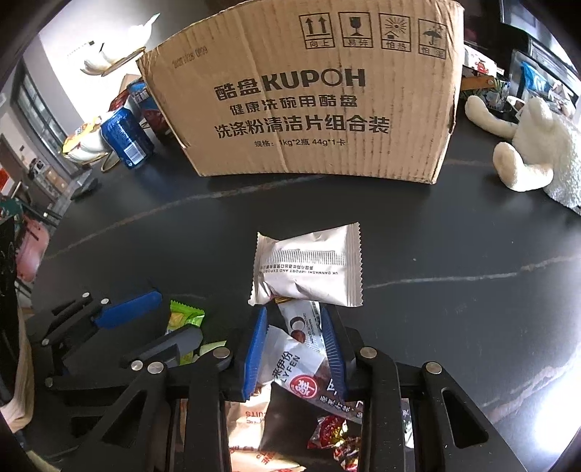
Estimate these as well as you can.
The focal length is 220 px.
Q: What's the range from the camera to the point at (240, 78)?
A: Approx. 11.3 centimetres.
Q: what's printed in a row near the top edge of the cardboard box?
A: four square handling icons
Q: The spot at (295, 362) and the point at (346, 219): which is further from the camera?
A: The point at (346, 219).
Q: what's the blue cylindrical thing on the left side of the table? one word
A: can
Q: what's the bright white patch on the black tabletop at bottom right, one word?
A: glare
